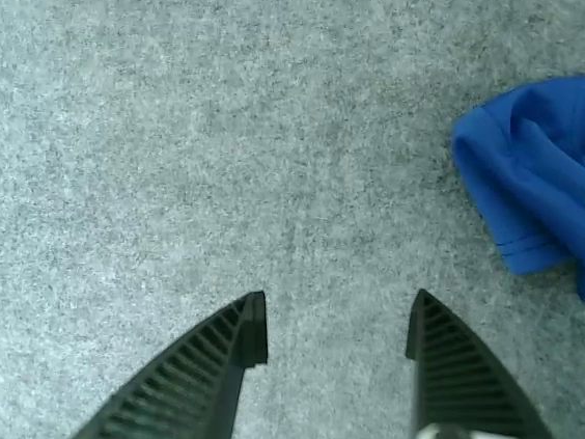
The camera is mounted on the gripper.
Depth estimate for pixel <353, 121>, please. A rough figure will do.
Close to 26 cm.
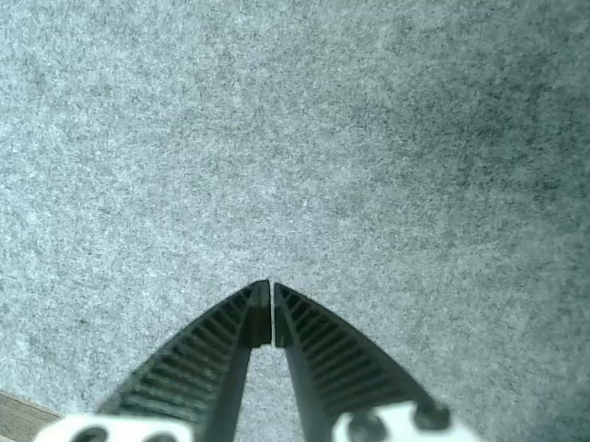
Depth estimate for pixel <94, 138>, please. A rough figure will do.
Close to 27 cm.
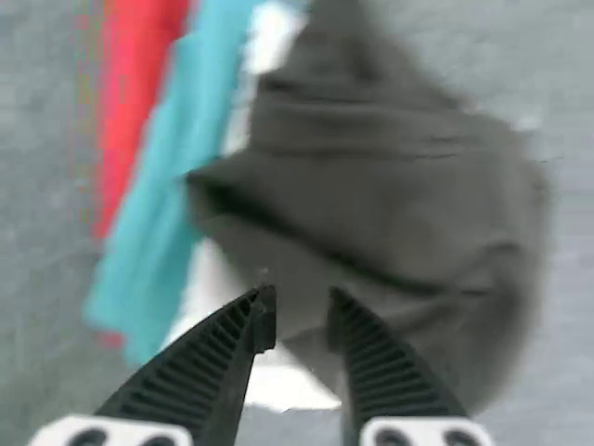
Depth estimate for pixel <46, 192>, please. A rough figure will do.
Close to 18 cm.
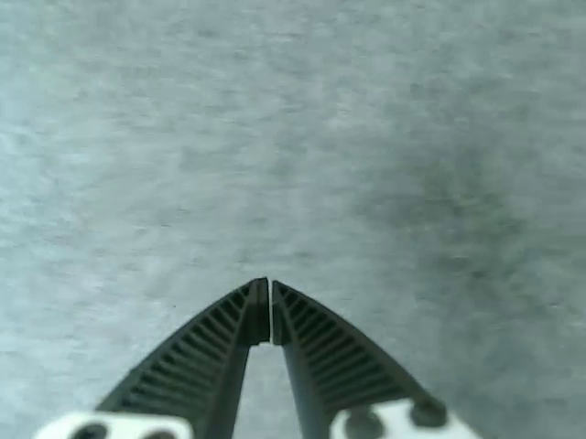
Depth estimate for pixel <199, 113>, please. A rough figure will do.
Close to 31 cm.
